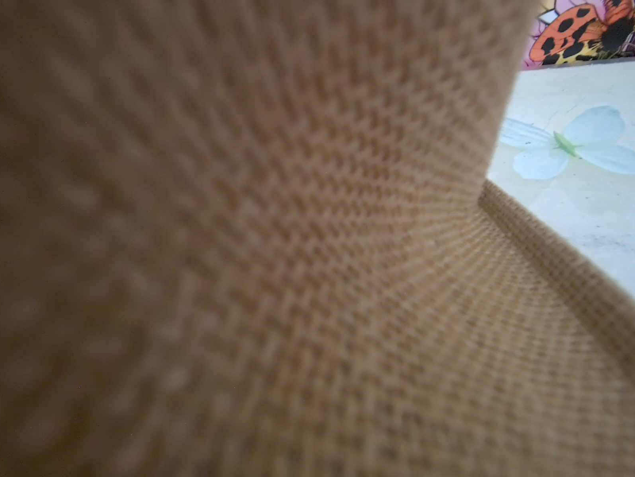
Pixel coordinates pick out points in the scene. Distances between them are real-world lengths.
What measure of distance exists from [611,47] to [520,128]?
0.625 feet

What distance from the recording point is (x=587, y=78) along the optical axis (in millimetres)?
255

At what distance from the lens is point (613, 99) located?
23.5cm

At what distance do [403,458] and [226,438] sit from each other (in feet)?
0.120

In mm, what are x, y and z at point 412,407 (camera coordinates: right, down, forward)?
(22, 36, 60)

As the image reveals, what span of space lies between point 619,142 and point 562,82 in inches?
3.20

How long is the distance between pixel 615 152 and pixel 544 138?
0.146 ft

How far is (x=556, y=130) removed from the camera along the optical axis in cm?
22.7

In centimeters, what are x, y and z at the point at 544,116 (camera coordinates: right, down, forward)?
(19.5, -9.7, 23.7)

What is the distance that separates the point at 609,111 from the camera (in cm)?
22.8

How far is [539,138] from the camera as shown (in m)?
0.225

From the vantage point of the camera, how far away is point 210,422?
0.158 ft

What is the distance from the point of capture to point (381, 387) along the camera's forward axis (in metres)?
0.060

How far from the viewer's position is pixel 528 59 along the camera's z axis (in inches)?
12.36

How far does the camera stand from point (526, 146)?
22.3 centimetres

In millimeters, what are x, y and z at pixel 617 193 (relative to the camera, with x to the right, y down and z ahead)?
(205, -28, 188)
